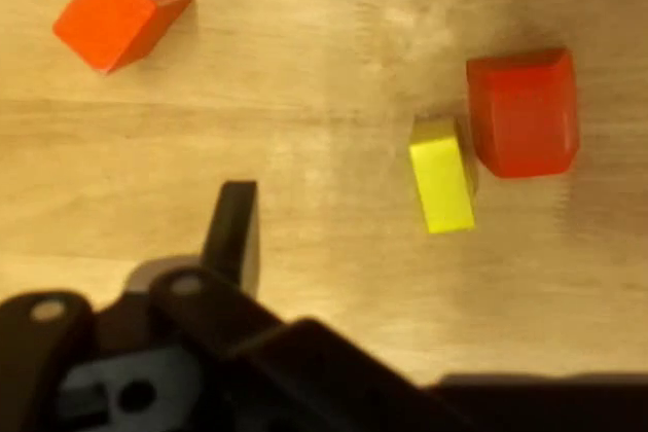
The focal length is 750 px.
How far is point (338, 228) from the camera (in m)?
0.33
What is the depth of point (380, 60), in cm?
30.3
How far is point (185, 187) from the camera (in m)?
0.34
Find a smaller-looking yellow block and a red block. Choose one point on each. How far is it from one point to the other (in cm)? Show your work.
Smaller-looking yellow block: pixel (433, 149), depth ≈ 26.7 cm
Red block: pixel (519, 84), depth ≈ 26.3 cm
Gap across the image ≈ 3.7 cm
Depth gap = 26.7 - 26.3 = 0.4 cm
Straight-line distance = sqrt(gap across the image^2 + depth gap^2) = sqrt(3.7^2 + 0.4^2) = 3.7 cm
